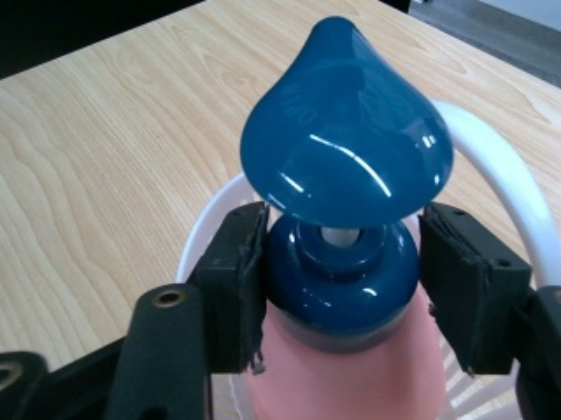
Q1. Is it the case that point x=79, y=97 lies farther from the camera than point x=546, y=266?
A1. yes

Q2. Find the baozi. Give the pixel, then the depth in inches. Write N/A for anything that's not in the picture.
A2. N/A

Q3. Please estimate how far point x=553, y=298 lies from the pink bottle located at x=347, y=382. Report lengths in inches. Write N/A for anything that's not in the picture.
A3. 1.8 inches

